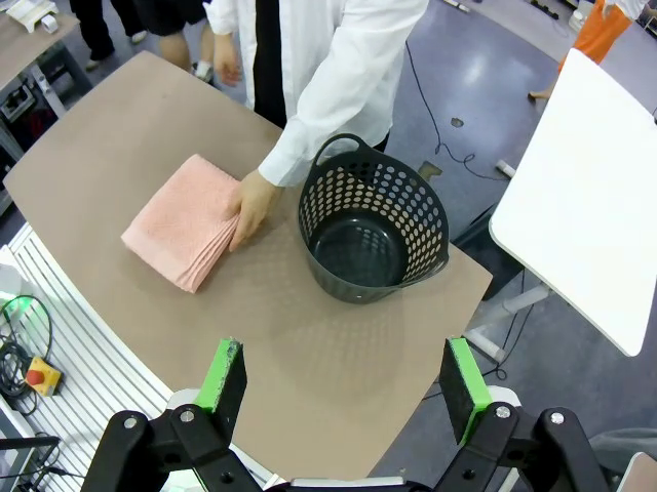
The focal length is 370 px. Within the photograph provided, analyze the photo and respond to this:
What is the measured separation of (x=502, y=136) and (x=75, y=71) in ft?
9.10

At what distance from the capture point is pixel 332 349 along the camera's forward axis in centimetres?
69.3

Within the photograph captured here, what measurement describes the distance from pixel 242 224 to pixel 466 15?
3.07 m

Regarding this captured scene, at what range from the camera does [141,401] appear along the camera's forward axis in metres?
0.74

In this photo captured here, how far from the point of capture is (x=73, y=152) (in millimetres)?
799

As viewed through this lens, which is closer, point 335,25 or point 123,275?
point 335,25

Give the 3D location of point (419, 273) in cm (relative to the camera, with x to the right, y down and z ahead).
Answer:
(15.8, 3.6, 64.5)

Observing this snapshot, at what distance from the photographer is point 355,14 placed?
1.699 ft

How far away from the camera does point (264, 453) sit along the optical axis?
2.005ft

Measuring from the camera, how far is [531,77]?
2367 mm

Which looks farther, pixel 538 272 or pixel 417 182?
pixel 538 272

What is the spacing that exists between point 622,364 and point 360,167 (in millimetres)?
2168

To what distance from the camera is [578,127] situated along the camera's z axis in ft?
3.29

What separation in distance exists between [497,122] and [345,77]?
6.418 feet

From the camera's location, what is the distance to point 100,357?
76.4cm

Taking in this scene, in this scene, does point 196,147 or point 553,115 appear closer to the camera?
point 196,147

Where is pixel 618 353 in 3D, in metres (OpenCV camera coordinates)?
(1.737, 0.605, 1.699)
